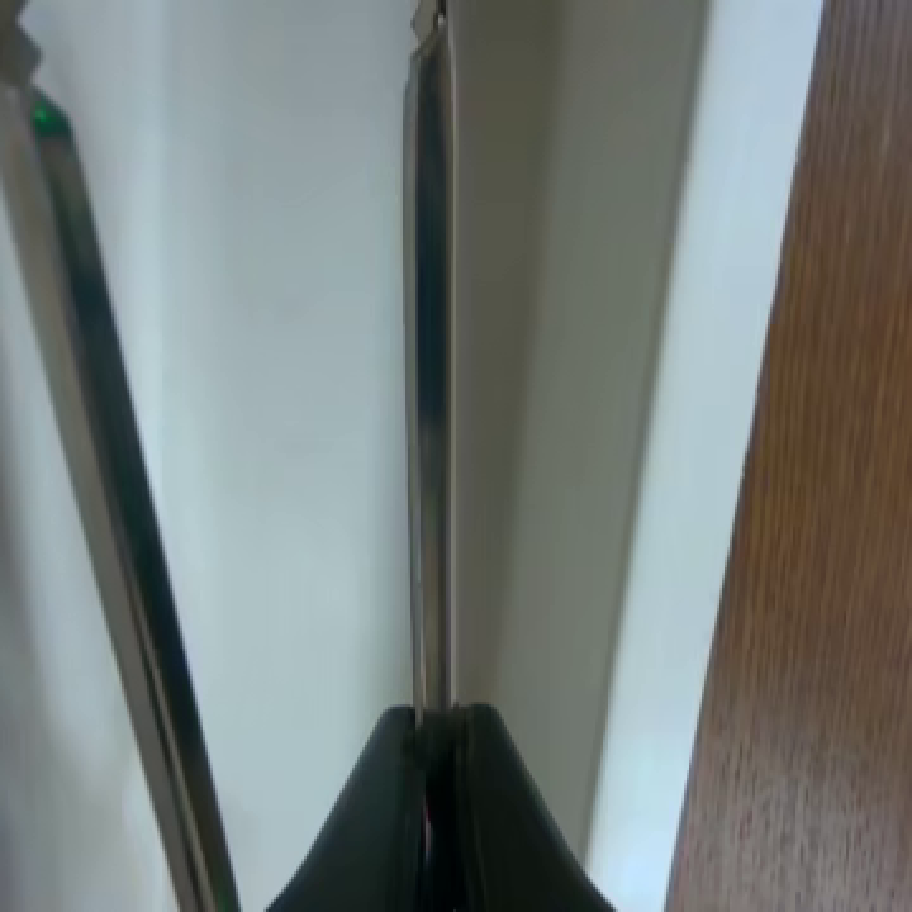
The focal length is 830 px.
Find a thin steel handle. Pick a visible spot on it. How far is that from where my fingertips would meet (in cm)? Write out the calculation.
Where the fingertips would meet: at (440, 748), depth ≈ 9.5 cm
Thin steel handle: at (31, 135), depth ≈ 14.2 cm
Forward = object depth - fingertip depth = 14.2 - 9.5 = 4.7 cm
Right of the fingertips ≈ -7.1 cm
Down from the fingertips ≈ -9.0 cm
Distance = √(forward² + right² + down²) = √(4.7² + (-7.1)² + (-9.0)²) = 12.4 cm
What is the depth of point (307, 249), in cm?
15.4
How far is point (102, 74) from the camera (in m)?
0.143
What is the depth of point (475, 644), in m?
0.177
